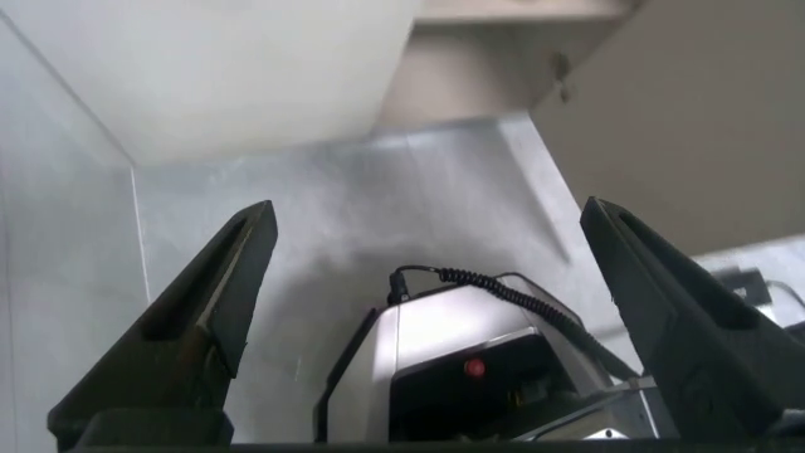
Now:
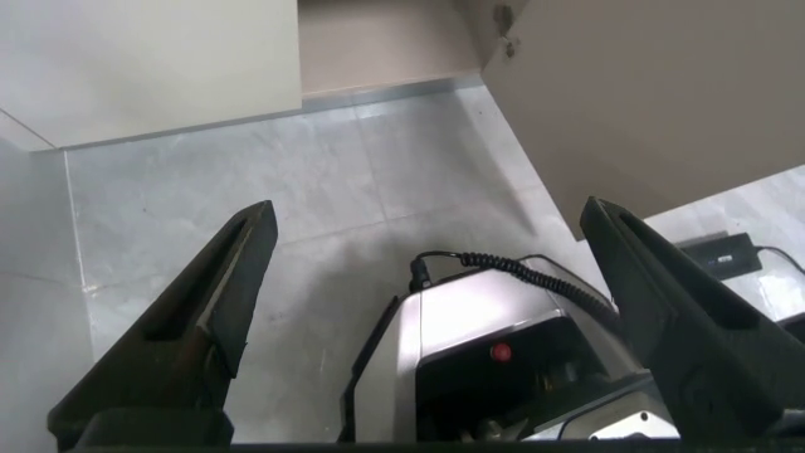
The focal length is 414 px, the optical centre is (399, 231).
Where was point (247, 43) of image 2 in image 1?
[347, 83]
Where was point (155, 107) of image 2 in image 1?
[243, 134]
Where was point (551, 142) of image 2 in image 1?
[596, 181]
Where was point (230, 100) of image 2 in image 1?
[311, 129]
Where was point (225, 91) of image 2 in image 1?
[310, 122]
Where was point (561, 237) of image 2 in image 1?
[592, 267]
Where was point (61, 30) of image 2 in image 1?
[197, 70]
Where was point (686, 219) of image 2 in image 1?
hidden
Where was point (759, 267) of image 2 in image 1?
[768, 300]
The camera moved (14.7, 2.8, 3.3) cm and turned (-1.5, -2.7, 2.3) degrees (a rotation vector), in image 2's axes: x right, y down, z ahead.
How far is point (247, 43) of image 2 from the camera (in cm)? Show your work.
Same point in image 1: (347, 83)
Lens distortion: small
Corrected for the turn = (347, 83) rotated by (1.5, 2.7, -2.3) degrees = (360, 73)
Shift in x = 360 - 247 = 113 px
Pixels from centre = 360 - 399 = -39 px
Depth = (focal length * move right - pixels from centre * move ahead) / shift = (414 * 14.7 - (-39) * 3.3) / 113 = (6085.8 - (-128.7)) / 113 = 6214.5 / 113 = 55.0 cm
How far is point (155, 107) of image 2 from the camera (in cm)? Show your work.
Same point in image 1: (243, 134)
Lens distortion: small
Corrected for the turn = (243, 134) rotated by (1.5, 2.7, -2.3) degrees = (260, 130)
Shift in x = 260 - 155 = 105 px
Pixels from centre = 260 - 399 = -139 px
Depth = (focal length * move right - pixels from centre * move ahead) / shift = (414 * 14.7 - (-139) * 3.3) / 105 = (6085.8 - (-458.7)) / 105 = 6544.5 / 105 = 62.3 cm
